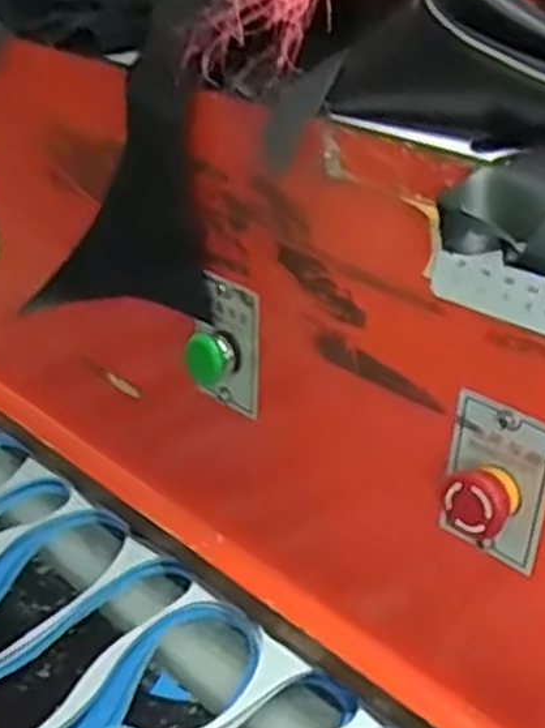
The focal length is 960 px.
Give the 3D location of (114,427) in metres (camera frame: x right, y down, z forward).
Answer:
(-0.150, 0.061, 0.897)

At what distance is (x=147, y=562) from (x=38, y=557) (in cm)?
11.8

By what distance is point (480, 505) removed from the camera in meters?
0.49

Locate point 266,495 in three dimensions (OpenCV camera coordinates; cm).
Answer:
(-0.5, 11.0, 78.9)

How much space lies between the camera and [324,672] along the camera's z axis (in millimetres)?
664

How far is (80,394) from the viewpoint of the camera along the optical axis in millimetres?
903

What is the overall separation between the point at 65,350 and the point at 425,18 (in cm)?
50.2

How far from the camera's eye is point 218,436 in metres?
0.84

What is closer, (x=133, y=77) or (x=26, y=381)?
(x=133, y=77)

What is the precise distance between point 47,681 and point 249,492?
22.5cm

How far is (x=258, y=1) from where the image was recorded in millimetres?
499

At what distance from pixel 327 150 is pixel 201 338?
155 mm

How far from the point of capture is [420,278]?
1.665ft

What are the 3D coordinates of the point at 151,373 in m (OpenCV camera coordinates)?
(-0.109, 0.011, 0.868)

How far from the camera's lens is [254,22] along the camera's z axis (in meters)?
0.50

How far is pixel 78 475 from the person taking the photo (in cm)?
83.1

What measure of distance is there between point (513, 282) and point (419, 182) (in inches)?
2.74

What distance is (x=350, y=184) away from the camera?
522mm

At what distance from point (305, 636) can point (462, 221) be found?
1.114ft
